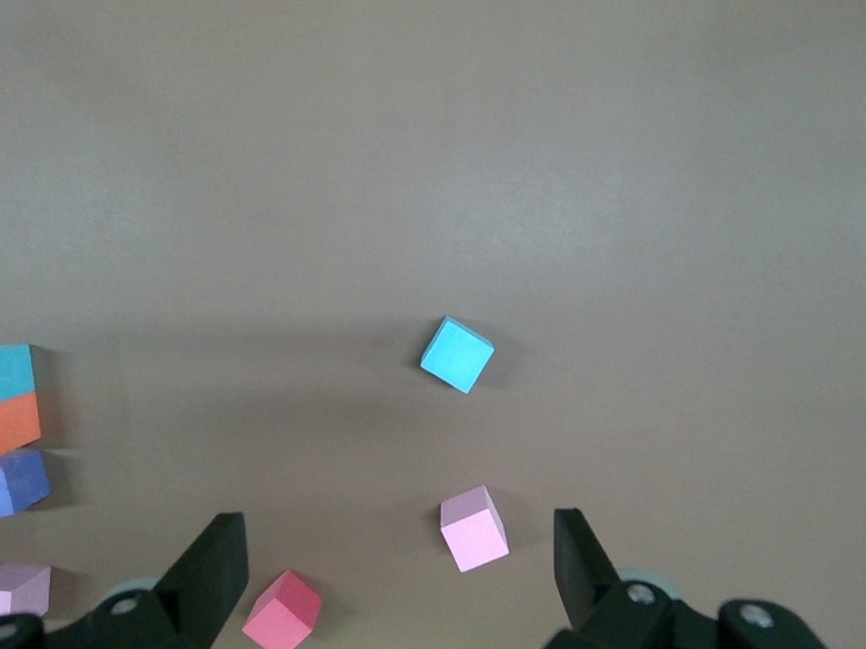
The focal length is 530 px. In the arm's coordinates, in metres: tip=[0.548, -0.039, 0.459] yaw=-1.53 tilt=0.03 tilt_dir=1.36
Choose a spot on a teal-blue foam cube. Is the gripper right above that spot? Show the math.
Teal-blue foam cube: at (455, 357)
Spot straight below the gripper: (434, 341)
Offset right in the picture ≈ 0.022 m
Offset up in the picture ≈ -0.019 m
Picture right, in the arm's axes = (cos(yaw), sin(yaw)) = (cos(-1.53), sin(-1.53)) = (0.041, -0.999)
Picture up, in the arm's axes = (-sin(yaw), cos(yaw)) = (0.999, 0.041)
Move = offset right * picture right + offset up * picture up = 0.022 * (0.041, -0.999) + (-0.019) * (0.999, 0.041) = (-0.018, -0.023) m
Target = tip + move = (0.548, -0.039) + (-0.018, -0.023) = (0.530, -0.062) m
Length of the move = sqrt((-0.018)^2 + (-0.023)^2) = 0.029 m
Lined up (within 0.02 m)? 0.029 >= 0.02, so no
